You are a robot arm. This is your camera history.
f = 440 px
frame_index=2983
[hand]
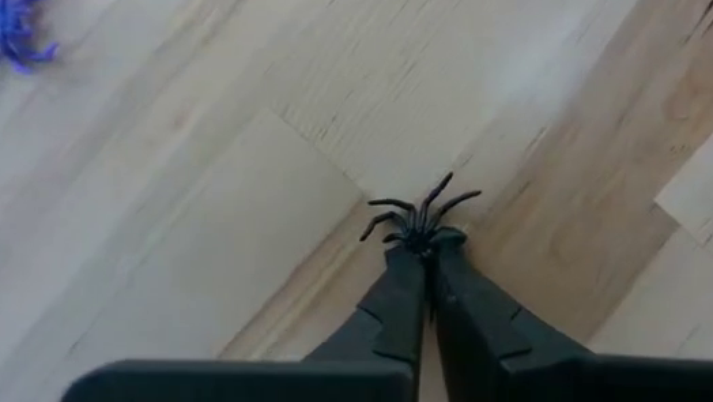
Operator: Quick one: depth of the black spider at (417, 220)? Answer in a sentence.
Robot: The depth at the black spider at (417, 220) is 0.095 m.
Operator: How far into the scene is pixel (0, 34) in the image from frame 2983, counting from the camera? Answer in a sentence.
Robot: Along the camera's viewing axis, pixel (0, 34) in the image from frame 2983 is 0.096 m out.
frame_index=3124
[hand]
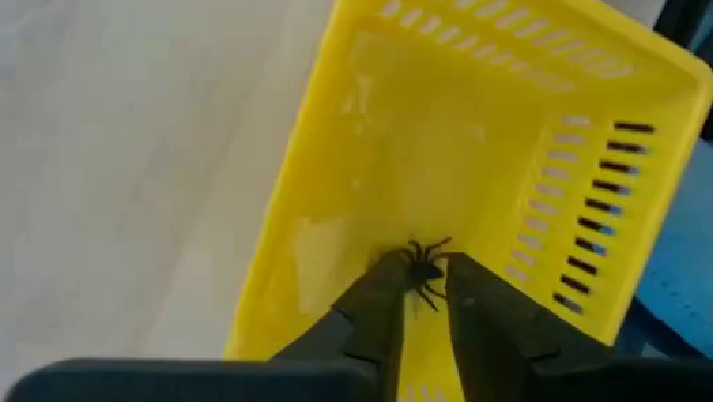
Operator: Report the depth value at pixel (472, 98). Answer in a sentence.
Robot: The photo places pixel (472, 98) at a depth of 0.163 m.
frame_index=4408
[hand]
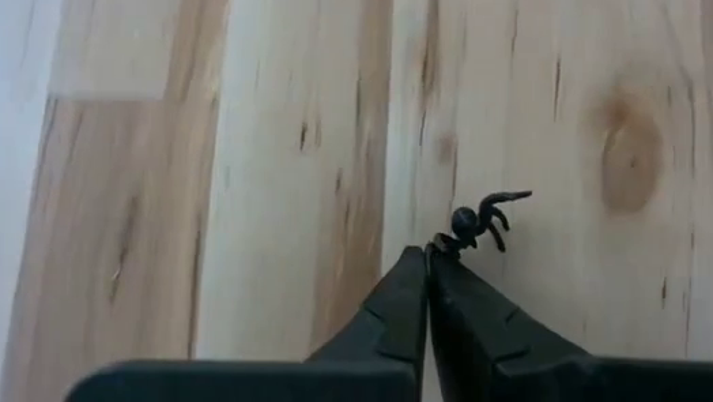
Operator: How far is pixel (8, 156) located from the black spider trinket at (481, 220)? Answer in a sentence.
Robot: The black spider trinket at (481, 220) lies at a distance from pixel (8, 156) of about 0.108 m.
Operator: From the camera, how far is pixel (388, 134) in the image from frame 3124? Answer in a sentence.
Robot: Looking through the camera, pixel (388, 134) in the image from frame 3124 is about 0.159 m away.
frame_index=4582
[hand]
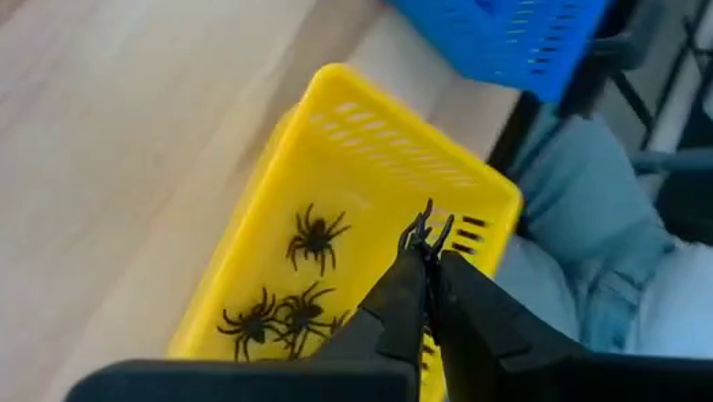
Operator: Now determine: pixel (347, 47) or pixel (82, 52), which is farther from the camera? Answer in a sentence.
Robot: Given pixel (347, 47) and pixel (82, 52), the farther one from the lens is pixel (347, 47).
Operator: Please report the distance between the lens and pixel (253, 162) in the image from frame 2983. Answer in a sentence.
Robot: Pixel (253, 162) in the image from frame 2983 appears at a camera distance of 0.097 m.
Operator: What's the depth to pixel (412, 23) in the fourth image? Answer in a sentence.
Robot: As far as I can tell, pixel (412, 23) in the fourth image is 0.222 m from the camera.
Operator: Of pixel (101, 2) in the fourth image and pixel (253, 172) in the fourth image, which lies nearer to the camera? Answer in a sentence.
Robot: Of pixel (101, 2) in the fourth image and pixel (253, 172) in the fourth image, nearest the camera position is pixel (101, 2) in the fourth image.
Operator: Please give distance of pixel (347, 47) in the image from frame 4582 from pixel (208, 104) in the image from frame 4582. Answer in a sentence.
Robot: From pixel (347, 47) in the image from frame 4582 to pixel (208, 104) in the image from frame 4582 it is 0.071 m.
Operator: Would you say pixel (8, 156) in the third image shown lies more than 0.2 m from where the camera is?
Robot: No.
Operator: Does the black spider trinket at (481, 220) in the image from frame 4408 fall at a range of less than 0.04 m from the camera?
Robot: No.
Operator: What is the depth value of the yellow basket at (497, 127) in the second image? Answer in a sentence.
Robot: The yellow basket at (497, 127) in the second image appears at a camera distance of 0.167 m.
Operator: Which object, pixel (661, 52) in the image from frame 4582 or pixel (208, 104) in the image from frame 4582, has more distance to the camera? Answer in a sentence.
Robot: Measured from the camera, the farther of pixel (661, 52) in the image from frame 4582 and pixel (208, 104) in the image from frame 4582 is pixel (661, 52) in the image from frame 4582.
